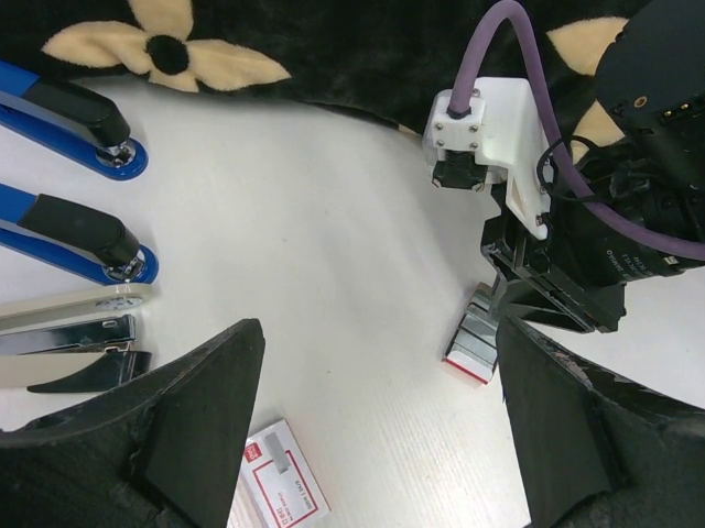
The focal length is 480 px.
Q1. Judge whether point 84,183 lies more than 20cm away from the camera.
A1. yes

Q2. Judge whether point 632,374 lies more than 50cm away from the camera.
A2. no

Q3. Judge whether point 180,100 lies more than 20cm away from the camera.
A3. yes

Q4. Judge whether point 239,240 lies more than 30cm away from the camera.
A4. yes

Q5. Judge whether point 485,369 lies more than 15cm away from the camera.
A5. yes

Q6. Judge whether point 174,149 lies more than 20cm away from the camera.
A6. yes

